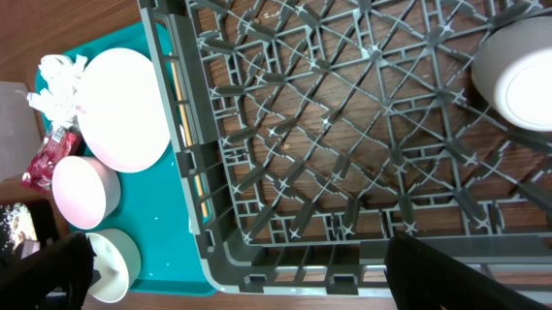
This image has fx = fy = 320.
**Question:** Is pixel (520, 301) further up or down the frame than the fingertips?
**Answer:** down

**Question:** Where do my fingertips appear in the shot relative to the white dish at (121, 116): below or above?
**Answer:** below

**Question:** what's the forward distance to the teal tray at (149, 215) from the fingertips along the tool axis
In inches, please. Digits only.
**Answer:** 13.0

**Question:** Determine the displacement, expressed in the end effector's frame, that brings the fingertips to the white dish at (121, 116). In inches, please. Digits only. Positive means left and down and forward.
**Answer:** [7.1, 4.0, 14.8]

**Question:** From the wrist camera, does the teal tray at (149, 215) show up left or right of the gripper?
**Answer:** left

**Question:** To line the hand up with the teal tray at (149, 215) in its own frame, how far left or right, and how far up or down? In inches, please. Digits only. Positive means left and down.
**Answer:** [5.7, 10.0]

